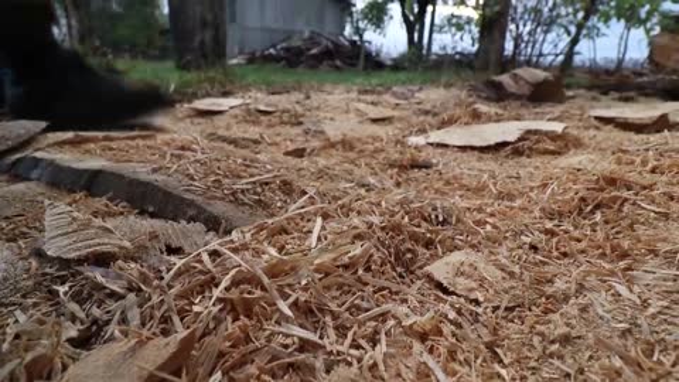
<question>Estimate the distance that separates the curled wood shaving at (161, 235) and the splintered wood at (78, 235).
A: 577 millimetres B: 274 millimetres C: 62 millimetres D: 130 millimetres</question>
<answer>C</answer>
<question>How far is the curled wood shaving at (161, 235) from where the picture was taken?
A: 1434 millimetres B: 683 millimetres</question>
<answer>B</answer>
